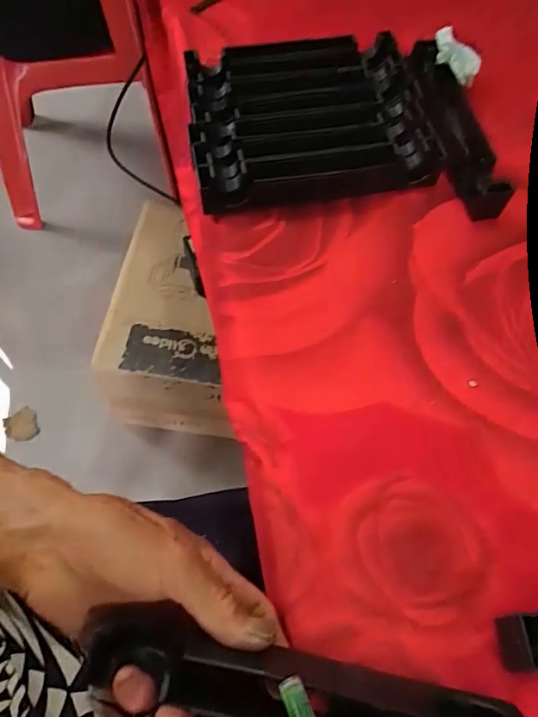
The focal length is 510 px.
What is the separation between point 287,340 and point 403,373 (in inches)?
3.29

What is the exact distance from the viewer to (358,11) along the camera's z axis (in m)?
0.769

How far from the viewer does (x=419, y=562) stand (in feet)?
0.920

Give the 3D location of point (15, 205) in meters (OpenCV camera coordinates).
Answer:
(-0.513, -0.310, 1.026)

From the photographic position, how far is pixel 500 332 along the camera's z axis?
1.203ft

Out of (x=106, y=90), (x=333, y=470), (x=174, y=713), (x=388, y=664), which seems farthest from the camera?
(x=106, y=90)

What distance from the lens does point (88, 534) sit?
0.232 m

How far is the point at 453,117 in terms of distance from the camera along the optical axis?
0.446 meters

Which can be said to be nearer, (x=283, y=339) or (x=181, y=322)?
(x=283, y=339)

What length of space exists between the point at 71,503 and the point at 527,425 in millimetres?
280

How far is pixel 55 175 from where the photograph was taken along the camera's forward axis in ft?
4.083

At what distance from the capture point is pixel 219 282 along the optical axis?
1.276 feet

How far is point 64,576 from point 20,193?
0.971m

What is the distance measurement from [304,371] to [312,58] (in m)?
0.321

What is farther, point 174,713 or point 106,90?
point 106,90

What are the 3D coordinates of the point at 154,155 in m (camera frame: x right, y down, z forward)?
(-0.268, -0.477, 1.187)

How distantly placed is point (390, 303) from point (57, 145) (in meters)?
1.144

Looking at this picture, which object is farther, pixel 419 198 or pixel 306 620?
pixel 419 198

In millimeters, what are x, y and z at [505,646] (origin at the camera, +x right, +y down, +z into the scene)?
(120, 147, 257)

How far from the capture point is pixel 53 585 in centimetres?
23.4

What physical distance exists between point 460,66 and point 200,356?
45.5 cm

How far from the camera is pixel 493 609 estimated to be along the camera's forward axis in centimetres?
26.8

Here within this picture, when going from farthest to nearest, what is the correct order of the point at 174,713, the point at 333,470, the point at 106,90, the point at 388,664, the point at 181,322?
the point at 106,90
the point at 181,322
the point at 333,470
the point at 388,664
the point at 174,713
